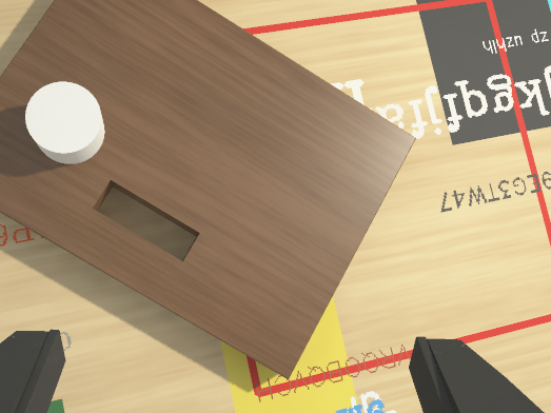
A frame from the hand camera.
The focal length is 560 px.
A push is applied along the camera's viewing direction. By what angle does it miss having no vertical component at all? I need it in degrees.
74 degrees

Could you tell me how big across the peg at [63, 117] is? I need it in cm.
2.6 cm

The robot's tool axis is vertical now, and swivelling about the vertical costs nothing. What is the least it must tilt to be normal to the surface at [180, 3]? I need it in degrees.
0 degrees

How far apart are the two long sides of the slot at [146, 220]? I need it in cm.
1.3 cm

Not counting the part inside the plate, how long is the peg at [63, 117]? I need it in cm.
1.8 cm

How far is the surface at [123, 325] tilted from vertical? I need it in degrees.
90 degrees

